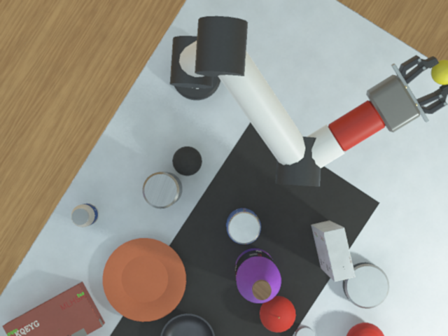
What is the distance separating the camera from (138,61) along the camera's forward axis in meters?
2.410

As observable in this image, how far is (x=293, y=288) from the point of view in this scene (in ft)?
5.180

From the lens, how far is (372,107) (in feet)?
4.275

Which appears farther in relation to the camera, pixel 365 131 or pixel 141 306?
pixel 141 306

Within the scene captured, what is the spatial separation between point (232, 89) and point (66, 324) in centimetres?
60.7

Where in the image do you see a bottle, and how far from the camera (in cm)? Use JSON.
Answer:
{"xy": [85, 215], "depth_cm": 148.7}

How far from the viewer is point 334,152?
4.324 feet

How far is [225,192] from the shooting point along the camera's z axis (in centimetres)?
158.0

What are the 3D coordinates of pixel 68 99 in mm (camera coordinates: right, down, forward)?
(-459, -201, 2410)

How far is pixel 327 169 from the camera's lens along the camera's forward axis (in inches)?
62.20

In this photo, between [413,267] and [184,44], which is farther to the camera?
[413,267]

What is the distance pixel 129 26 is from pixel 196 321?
1126 millimetres

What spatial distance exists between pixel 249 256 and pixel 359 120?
324 mm

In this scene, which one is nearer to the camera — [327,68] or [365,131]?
[365,131]

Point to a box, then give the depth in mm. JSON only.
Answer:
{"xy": [333, 250], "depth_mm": 1385}

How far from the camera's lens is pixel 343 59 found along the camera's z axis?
5.187ft

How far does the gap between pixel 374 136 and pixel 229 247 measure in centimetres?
35.4

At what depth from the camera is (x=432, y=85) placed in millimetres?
1581

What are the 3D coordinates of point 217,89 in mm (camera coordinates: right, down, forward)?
(-13, -152, 1581)
